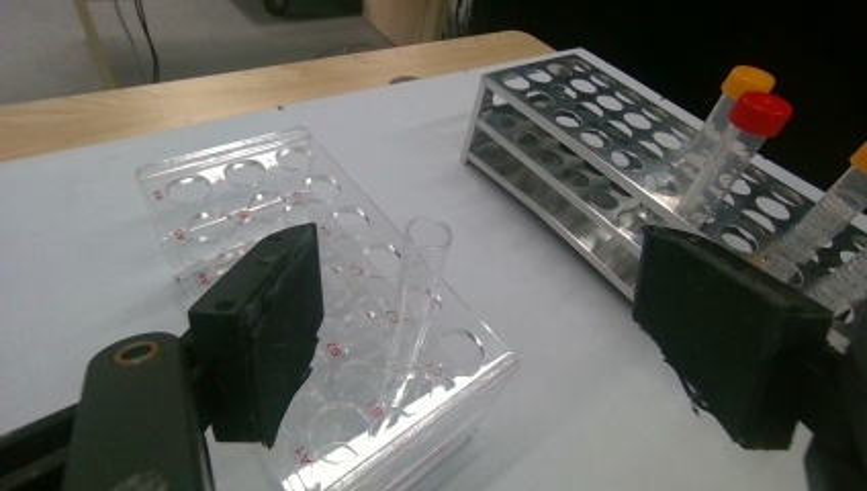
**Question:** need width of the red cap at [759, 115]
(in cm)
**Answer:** ~2.1cm

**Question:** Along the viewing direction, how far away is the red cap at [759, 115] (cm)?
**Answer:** ~18.6cm

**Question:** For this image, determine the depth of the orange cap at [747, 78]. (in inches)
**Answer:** ~8.9in

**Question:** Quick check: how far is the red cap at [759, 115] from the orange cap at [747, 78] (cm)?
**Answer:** ~5.5cm

